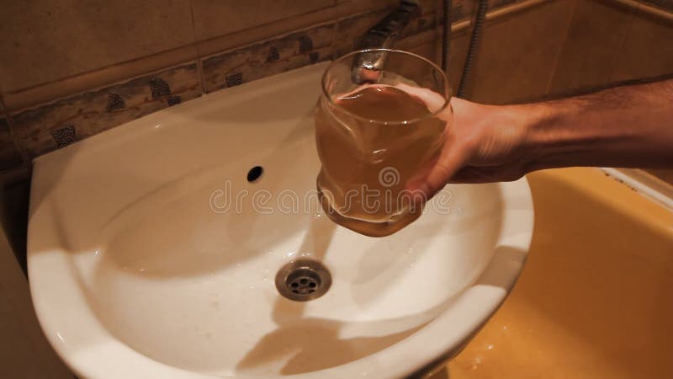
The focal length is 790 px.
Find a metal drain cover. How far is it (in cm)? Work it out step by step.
Pixel: (303, 280)
Endpoints: (276, 282), (331, 278)
Apparent span = √((331 − 276)² + (282 − 278)²) = 55 px
Physical span ≈ 6.3 cm
Depth = focal length × physical span ÷ apparent span = 790 × 6.3 ÷ 55 = 90.5 cm
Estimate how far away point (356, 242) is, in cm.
93.6
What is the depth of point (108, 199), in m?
0.81
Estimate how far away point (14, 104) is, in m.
0.78
